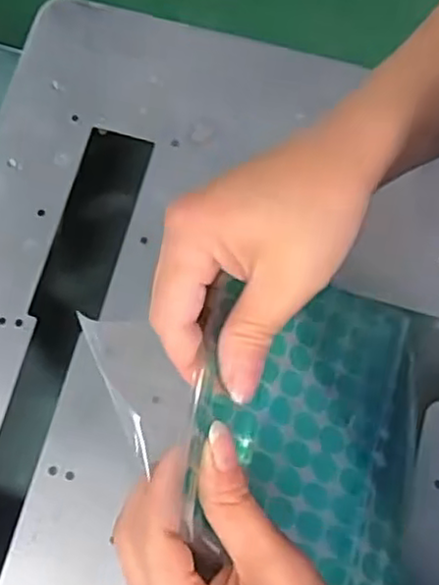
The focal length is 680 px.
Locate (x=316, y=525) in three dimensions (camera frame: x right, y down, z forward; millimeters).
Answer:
(37, 92, 268)

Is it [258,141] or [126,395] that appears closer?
[126,395]

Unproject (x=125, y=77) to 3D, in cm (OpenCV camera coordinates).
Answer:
(-6.4, -13.9, 45.4)

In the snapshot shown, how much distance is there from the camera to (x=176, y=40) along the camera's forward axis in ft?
1.52

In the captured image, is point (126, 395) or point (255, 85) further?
point (255, 85)

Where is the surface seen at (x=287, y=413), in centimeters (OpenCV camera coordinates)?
(2.7, 5.1, 28.3)

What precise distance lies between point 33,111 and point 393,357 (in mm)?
271

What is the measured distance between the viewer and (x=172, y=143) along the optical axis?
17.24 inches

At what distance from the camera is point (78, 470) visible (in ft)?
1.20

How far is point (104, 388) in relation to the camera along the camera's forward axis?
383 millimetres

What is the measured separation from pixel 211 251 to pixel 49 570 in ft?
0.68

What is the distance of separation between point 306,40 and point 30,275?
5.434 ft

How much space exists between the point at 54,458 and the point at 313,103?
10.86 inches

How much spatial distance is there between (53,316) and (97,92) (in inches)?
6.75

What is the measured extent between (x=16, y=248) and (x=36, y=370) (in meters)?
0.13

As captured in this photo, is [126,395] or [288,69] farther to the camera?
[288,69]

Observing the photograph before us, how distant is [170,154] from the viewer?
1.430 ft

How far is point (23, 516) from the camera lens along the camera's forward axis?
35.2 cm

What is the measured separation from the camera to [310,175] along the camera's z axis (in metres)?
0.26

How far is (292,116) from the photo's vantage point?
0.46 metres

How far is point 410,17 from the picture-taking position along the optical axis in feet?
6.30
